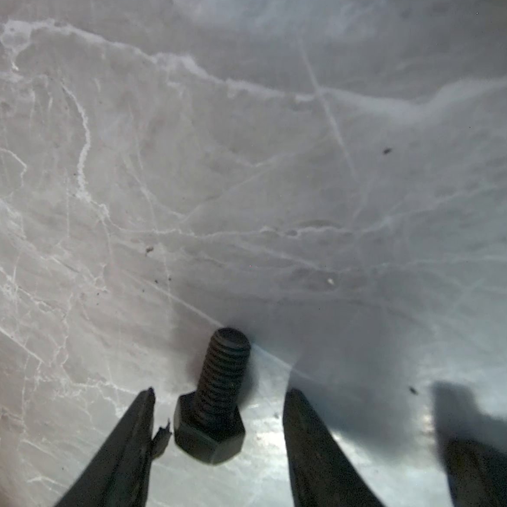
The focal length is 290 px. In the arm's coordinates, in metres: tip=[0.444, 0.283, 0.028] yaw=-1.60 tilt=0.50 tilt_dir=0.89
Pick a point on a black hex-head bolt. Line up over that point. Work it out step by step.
Black hex-head bolt: pixel (209, 432)
Going straight down, the gripper lands at: (216, 406)
Error right in the picture ≈ -0.001 m
Error up in the picture ≈ -0.007 m
Picture right, in the arm's axes = (cos(yaw), sin(yaw)) = (cos(-1.60), sin(-1.60)) = (-0.029, -1.000)
Picture up, in the arm's axes = (-sin(yaw), cos(yaw)) = (1.000, -0.029)
Move = error right × picture right + error up × picture up = -0.001 × (-0.029, -1.000) + (-0.007) × (1.000, -0.029) = (-0.007, 0.001) m
Target = tip + move = (0.444, 0.283) + (-0.007, 0.001) = (0.437, 0.284) m
Distance to move = √((-0.007)² + 0.001²) = 0.007 m
Lined up to begin with (within 0.02 m)? 0.007 < 0.02, so yes
